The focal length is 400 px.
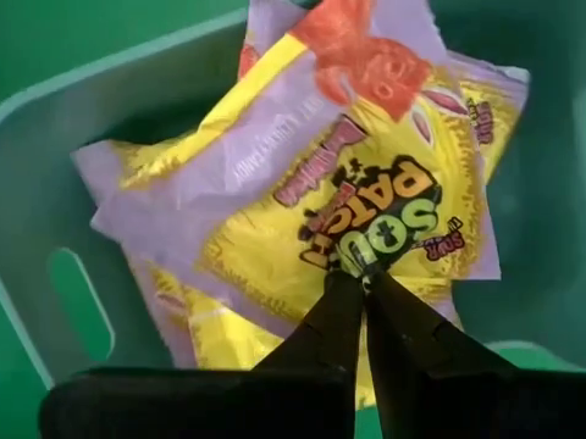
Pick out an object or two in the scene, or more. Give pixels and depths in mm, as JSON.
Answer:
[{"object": "yellow candy packet", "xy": [365, 209], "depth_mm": 103}]

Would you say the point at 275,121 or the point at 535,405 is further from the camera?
the point at 275,121

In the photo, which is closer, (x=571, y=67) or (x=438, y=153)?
(x=438, y=153)

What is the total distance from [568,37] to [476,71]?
0.057 m

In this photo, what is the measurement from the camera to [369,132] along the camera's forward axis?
101mm

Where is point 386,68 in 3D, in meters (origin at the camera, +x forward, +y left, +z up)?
(0.101, -0.024, 0.039)

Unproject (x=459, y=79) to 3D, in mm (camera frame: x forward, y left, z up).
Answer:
(103, -44, 37)

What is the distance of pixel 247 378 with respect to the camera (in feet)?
0.114

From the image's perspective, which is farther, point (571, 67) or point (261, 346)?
point (571, 67)

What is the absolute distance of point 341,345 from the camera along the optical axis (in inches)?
2.54

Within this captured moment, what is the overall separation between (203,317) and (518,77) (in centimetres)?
11.4

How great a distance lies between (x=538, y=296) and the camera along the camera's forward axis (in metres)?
0.154

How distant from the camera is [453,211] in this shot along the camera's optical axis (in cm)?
10.5

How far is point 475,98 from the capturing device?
0.350ft

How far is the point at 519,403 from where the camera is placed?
3.4cm

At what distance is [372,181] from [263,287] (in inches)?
1.62

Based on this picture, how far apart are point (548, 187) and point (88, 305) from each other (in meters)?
0.191

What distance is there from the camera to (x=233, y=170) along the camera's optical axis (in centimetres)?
10.5
